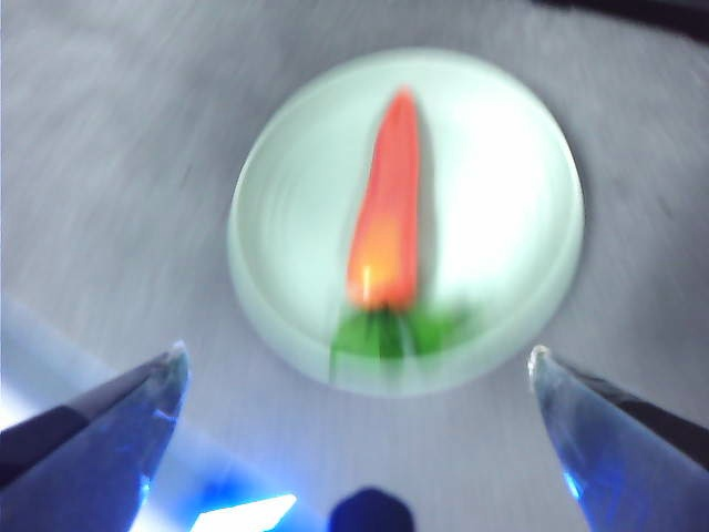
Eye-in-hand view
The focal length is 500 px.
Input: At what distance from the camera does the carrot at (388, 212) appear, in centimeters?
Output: 27.4 centimeters.
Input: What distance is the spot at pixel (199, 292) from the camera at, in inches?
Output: 12.9 inches.
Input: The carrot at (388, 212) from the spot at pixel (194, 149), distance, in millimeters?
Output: 165 millimeters.
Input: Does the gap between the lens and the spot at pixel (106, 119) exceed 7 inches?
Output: Yep.
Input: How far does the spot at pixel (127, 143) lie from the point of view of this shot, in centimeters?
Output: 37.2 centimeters.
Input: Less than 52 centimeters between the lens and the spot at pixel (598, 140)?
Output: Yep.
